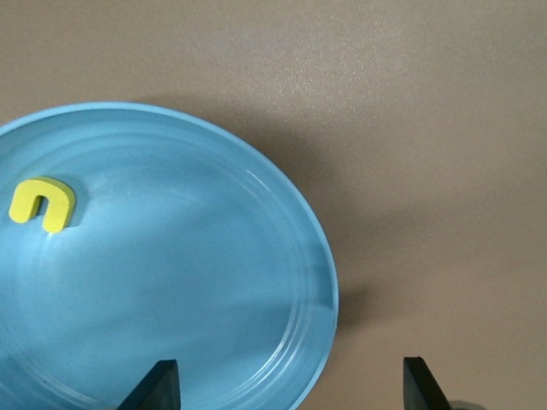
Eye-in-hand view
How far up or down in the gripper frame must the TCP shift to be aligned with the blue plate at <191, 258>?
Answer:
The up/down move of the end effector in its own frame that lines it up with the blue plate at <191, 258> is 3.7 centimeters up.
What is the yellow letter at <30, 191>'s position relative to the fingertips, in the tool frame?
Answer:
It needs 12.4 centimeters left, 7.3 centimeters up and 2.3 centimeters forward.
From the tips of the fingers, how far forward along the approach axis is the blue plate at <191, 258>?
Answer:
Around 4.4 centimeters forward.
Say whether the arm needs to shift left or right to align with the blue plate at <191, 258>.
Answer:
Left, I think.
